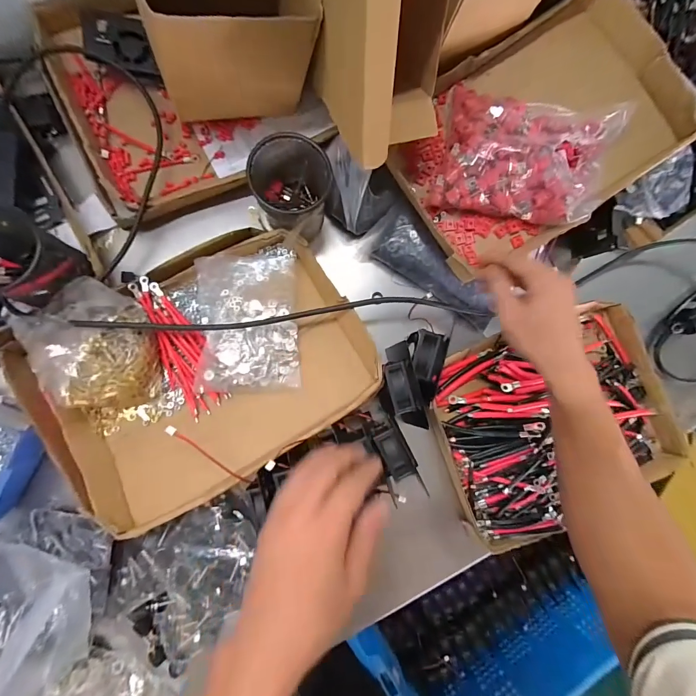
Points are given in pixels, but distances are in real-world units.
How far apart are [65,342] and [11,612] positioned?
0.234 metres

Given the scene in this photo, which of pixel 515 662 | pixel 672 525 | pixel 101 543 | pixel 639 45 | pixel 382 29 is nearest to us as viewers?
pixel 382 29

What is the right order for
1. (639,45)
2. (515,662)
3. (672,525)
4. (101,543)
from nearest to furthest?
(672,525)
(101,543)
(639,45)
(515,662)

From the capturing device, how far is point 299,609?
22.0 cm

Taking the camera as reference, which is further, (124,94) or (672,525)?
(124,94)

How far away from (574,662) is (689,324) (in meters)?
0.618

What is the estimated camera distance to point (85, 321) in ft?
1.279

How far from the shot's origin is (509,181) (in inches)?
16.26

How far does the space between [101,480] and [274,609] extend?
28.2cm

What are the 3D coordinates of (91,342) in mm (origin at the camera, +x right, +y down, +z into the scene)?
(-272, -6, 385)

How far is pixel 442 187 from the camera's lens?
1.417 feet

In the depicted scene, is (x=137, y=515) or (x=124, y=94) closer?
(x=137, y=515)

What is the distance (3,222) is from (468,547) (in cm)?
75.9

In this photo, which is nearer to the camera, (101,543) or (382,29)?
(382,29)

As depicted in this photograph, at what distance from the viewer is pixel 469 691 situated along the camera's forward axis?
2.415 feet

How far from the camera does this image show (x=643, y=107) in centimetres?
44.9

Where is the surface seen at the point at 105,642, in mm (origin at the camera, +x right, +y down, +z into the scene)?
(-264, 321, 396)

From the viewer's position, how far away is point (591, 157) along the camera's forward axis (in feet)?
1.425

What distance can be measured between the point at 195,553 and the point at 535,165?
1.912ft

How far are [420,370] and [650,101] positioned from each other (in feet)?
1.424

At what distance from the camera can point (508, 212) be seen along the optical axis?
0.431 meters

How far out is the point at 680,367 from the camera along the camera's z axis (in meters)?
0.602

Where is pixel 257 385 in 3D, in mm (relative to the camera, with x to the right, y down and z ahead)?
(-106, 44, 429)
